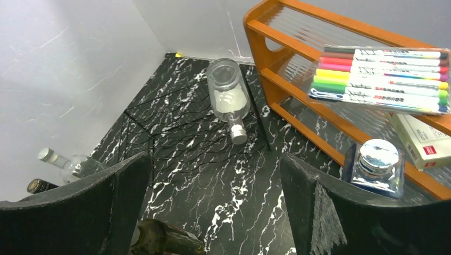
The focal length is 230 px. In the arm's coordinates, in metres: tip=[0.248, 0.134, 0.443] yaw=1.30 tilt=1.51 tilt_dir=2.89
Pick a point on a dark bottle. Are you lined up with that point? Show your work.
Dark bottle: pixel (163, 239)
Where the gripper would land, going straight down: (290, 253)
Gap right in the picture ≈ -0.198 m
Gap up in the picture ≈ 0.010 m
Picture right, in the arm's axes = (cos(yaw), sin(yaw)) = (cos(1.30), sin(1.30)) = (0.267, 0.964)
Picture up, in the arm's axes = (-sin(yaw), cos(yaw)) = (-0.964, 0.267)
Move = gap right × picture right + gap up × picture up = -0.198 × (0.267, 0.964) + 0.010 × (-0.964, 0.267) = (-0.063, -0.188) m
New position = tip + move = (0.248, 0.134) + (-0.063, -0.188) = (0.185, -0.054) m
Length of the move = √((-0.063)² + (-0.188)²) = 0.198 m
Lined up (within 0.02 m)? 0.198 ≥ 0.02, so no
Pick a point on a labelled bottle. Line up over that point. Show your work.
Labelled bottle: pixel (229, 95)
Where the gripper would land, going straight down: (290, 253)
Gap right in the picture ≈ -0.069 m
Gap up in the picture ≈ 0.317 m
Picture right, in the arm's axes = (cos(yaw), sin(yaw)) = (cos(1.30), sin(1.30)) = (0.267, 0.964)
Picture up, in the arm's axes = (-sin(yaw), cos(yaw)) = (-0.964, 0.267)
Move = gap right × picture right + gap up × picture up = -0.069 × (0.267, 0.964) + 0.317 × (-0.964, 0.267) = (-0.324, 0.018) m
New position = tip + move = (0.248, 0.134) + (-0.324, 0.018) = (-0.076, 0.152) m
Length of the move = √((-0.324)² + 0.018²) = 0.324 m
Lined up to begin with (within 0.02 m)? 0.324 ≥ 0.02, so no
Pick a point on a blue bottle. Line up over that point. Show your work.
Blue bottle: pixel (375, 160)
Where the gripper would land, going straight down: (290, 253)
Gap right in the picture ≈ 0.124 m
Gap up in the picture ≈ 0.035 m
Picture right, in the arm's axes = (cos(yaw), sin(yaw)) = (cos(1.30), sin(1.30)) = (0.267, 0.964)
Picture up, in the arm's axes = (-sin(yaw), cos(yaw)) = (-0.964, 0.267)
Move = gap right × picture right + gap up × picture up = 0.124 × (0.267, 0.964) + 0.035 × (-0.964, 0.267) = (-0.001, 0.129) m
New position = tip + move = (0.248, 0.134) + (-0.001, 0.129) = (0.247, 0.263) m
Length of the move = √((-0.001)² + 0.129²) = 0.129 m
Lined up to begin with (within 0.02 m)? 0.129 ≥ 0.02, so no
